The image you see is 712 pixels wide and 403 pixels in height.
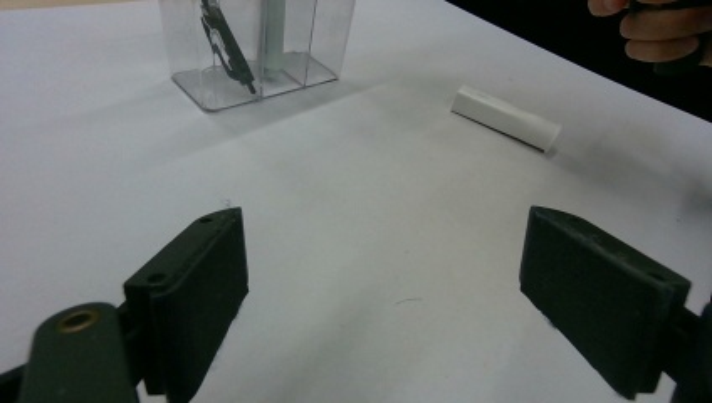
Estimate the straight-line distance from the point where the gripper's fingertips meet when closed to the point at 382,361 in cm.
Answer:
7.4

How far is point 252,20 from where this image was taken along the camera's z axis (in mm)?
226

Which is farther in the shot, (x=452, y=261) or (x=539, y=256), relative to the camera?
(x=452, y=261)

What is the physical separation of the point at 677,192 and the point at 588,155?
77 mm

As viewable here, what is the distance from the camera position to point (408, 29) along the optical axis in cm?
45.6

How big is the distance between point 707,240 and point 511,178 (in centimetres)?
15.3

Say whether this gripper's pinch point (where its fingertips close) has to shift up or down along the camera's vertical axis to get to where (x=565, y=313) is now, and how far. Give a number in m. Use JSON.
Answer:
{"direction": "down", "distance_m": 0.019}

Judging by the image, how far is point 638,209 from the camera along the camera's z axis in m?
0.281

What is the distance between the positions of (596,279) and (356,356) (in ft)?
0.349

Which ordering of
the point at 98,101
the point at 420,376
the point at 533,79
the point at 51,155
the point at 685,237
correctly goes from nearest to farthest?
the point at 420,376 → the point at 51,155 → the point at 98,101 → the point at 685,237 → the point at 533,79

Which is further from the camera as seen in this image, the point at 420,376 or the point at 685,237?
the point at 685,237

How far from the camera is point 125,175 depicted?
0.647 ft

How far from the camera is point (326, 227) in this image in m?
0.203

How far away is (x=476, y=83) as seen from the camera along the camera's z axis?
38.4cm

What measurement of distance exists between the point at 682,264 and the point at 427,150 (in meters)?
0.188

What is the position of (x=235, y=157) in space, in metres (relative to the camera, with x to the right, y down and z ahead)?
(-0.075, -0.028, 0.227)

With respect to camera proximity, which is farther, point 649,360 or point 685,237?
point 685,237

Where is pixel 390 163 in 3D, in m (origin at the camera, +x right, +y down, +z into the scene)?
(0.024, -0.027, 0.255)

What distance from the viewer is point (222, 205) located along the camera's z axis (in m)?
0.198

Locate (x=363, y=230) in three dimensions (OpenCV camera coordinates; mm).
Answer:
(4, 16, 206)

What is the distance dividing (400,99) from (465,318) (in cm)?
20.6

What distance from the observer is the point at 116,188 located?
0.190m

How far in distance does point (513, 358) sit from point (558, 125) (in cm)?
20.6

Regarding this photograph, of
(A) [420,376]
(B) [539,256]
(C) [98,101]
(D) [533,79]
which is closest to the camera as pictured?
(B) [539,256]

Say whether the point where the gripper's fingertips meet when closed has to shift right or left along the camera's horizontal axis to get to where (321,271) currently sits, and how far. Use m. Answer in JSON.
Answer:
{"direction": "left", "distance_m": 0.027}

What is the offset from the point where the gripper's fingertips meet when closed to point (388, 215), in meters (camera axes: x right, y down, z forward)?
(0.010, 0.001, 0.106)

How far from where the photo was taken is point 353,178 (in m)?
0.236
